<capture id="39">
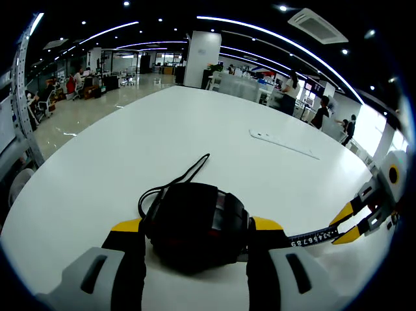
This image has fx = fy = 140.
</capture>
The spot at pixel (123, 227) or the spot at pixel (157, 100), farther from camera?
The spot at pixel (157, 100)
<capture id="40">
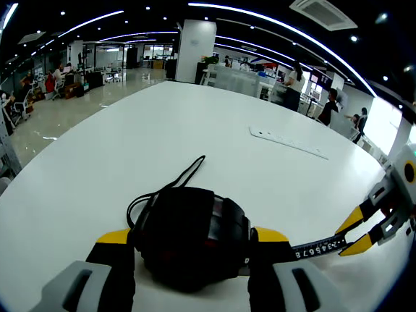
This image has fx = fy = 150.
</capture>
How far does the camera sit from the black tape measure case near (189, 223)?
7.8 centimeters
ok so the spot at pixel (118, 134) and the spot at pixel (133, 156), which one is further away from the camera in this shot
The spot at pixel (118, 134)
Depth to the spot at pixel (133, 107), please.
41.2 centimeters
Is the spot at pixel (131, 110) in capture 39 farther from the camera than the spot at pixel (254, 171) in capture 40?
Yes
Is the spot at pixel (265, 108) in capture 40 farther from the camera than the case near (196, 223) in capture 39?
Yes
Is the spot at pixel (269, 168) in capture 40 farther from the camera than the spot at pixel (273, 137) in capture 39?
No
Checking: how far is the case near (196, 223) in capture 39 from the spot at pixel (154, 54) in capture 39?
709.1 centimeters
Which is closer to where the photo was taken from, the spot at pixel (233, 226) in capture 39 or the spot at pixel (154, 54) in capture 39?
The spot at pixel (233, 226) in capture 39
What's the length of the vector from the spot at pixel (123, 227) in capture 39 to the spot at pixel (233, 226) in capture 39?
7.9 centimeters
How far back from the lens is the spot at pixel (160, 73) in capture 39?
517.3 centimeters
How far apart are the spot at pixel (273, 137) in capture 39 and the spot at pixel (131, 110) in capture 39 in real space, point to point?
47.6 centimeters
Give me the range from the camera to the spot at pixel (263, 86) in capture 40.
309.7 centimeters
